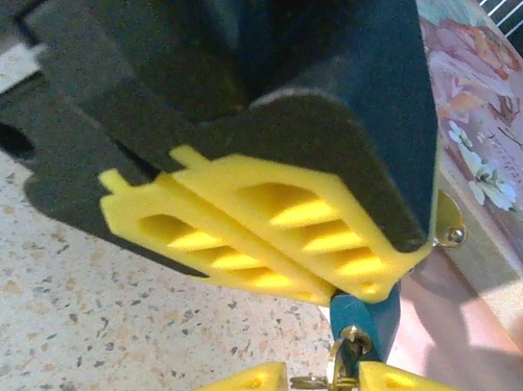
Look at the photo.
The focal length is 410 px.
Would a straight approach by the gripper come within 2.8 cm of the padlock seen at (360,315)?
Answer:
yep
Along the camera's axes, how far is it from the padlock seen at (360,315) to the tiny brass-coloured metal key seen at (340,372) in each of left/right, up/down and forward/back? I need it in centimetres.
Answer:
left by 0.5, down by 1.2, back by 0.3
